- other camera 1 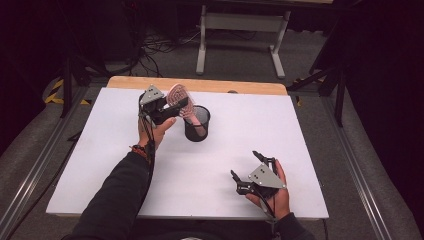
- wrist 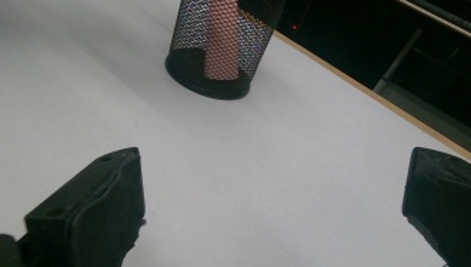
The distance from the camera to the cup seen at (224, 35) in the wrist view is 242 millimeters.
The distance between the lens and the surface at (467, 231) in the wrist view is 69 millimeters.
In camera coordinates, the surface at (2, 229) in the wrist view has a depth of 131 millimeters.
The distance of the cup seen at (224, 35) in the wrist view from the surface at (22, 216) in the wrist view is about 175 millimeters.
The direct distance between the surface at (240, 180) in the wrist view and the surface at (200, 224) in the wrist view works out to 46 millimeters.
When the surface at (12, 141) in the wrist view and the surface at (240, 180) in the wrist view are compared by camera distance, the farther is the surface at (240, 180) in the wrist view.
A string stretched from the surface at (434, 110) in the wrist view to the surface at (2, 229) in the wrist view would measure 1741 millimeters.
